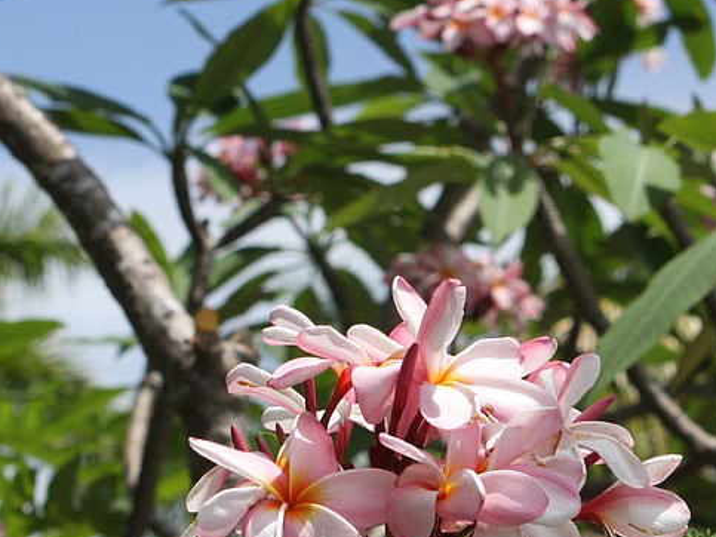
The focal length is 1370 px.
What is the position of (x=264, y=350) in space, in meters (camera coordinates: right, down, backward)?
(-0.12, 0.10, -1.74)

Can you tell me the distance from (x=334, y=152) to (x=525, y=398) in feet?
3.59

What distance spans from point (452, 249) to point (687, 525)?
1.26 metres

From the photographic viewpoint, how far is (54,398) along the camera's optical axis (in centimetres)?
236

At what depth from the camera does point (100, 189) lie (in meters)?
1.44

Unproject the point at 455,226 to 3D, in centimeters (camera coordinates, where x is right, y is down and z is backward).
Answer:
(14, -6, -192)

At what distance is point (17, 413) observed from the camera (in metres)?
2.39

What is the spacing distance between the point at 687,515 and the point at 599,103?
1.43 meters

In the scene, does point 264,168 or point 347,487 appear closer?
point 347,487

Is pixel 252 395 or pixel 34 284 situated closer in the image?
pixel 252 395

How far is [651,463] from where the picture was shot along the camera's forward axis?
617mm

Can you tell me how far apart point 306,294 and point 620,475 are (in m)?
1.34

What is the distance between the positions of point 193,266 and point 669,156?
27.2 inches

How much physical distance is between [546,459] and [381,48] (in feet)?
4.57

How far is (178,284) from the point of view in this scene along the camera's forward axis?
1920mm

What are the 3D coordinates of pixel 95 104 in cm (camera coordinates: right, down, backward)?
(-31, -19, -163)

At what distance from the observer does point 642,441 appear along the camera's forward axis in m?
2.93

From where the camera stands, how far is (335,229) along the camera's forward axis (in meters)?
1.53

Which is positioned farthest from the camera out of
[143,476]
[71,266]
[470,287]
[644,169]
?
[71,266]

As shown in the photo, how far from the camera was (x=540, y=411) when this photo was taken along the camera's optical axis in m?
0.54

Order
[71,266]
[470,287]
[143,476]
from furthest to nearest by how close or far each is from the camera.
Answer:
1. [71,266]
2. [470,287]
3. [143,476]

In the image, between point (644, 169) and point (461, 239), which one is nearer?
point (644, 169)

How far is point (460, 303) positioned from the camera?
1.91 feet
